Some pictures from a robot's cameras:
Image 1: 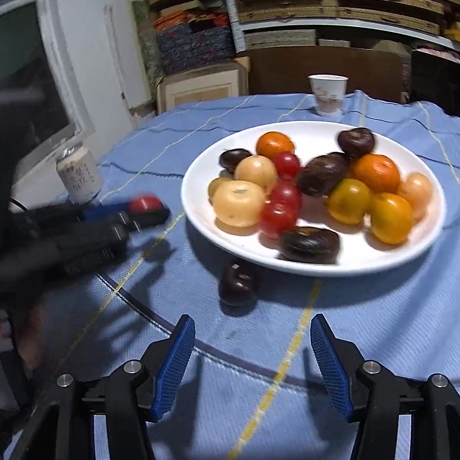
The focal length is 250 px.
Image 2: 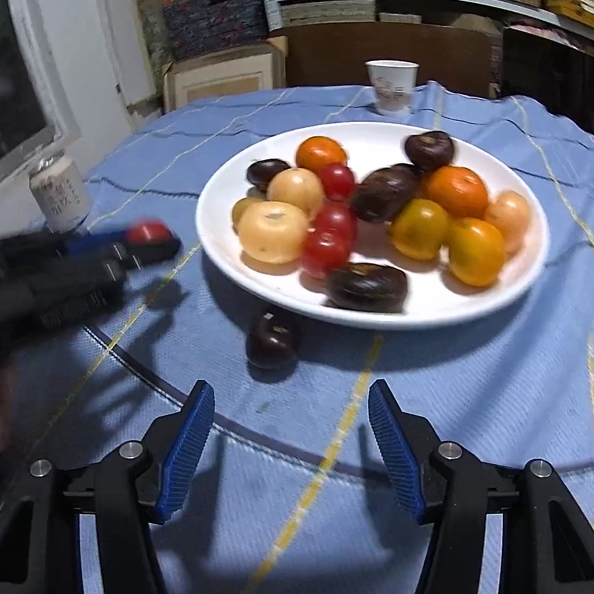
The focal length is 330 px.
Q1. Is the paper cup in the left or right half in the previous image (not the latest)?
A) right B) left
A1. A

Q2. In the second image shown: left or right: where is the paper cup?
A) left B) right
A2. B

